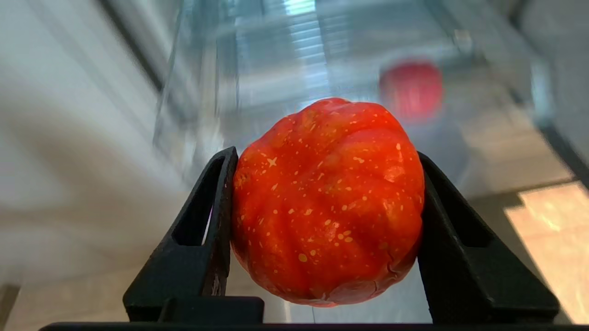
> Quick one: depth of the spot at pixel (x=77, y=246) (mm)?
960 mm
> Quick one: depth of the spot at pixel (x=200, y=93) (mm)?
530 mm
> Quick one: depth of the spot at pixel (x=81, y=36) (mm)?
430 mm
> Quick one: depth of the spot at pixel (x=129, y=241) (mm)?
992 mm
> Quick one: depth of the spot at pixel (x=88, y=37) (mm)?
431 mm
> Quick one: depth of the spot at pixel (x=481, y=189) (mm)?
1022 mm
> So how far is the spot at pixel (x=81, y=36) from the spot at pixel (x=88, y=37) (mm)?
10 mm
